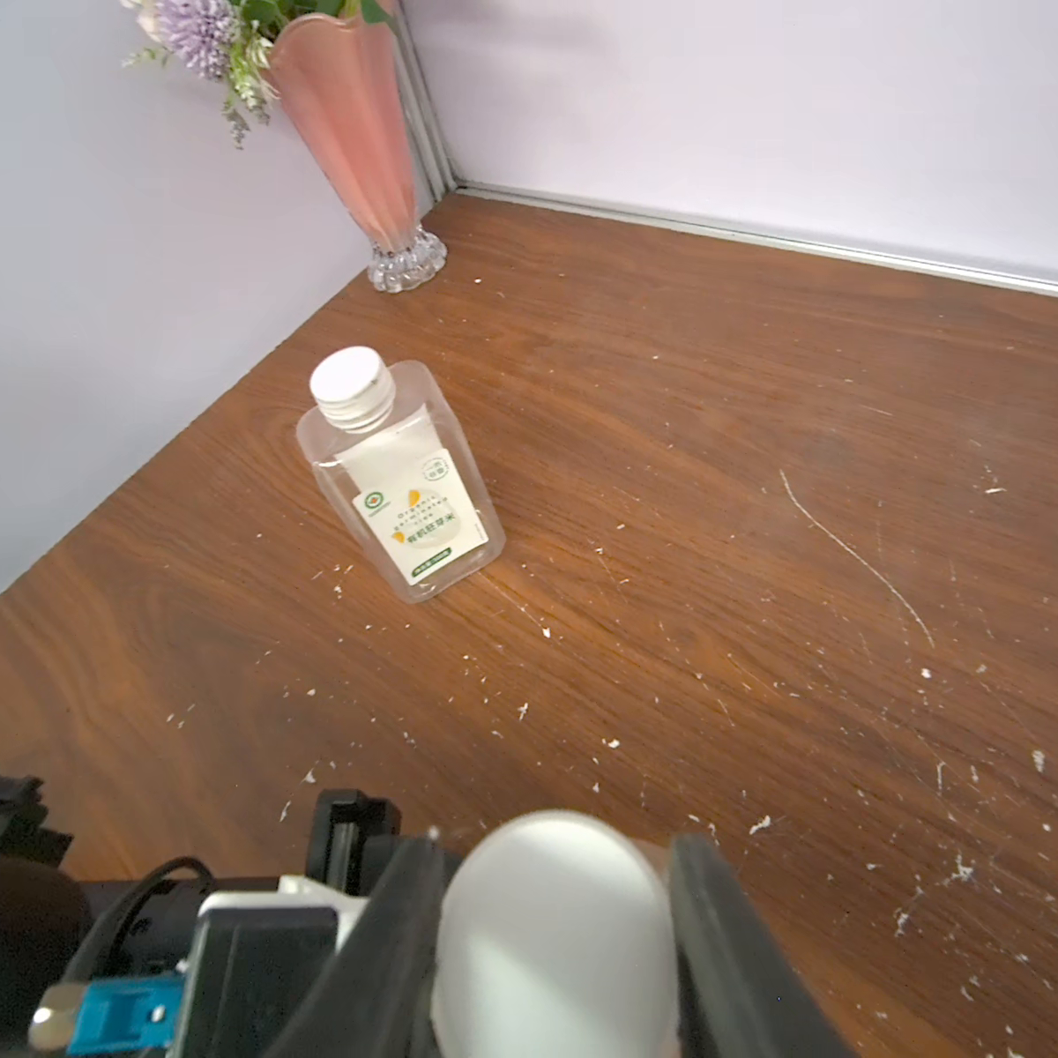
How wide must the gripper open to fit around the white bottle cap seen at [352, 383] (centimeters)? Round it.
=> 4 cm
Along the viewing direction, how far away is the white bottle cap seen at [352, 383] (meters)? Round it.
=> 0.31 m
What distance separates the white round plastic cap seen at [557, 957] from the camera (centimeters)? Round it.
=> 8 cm
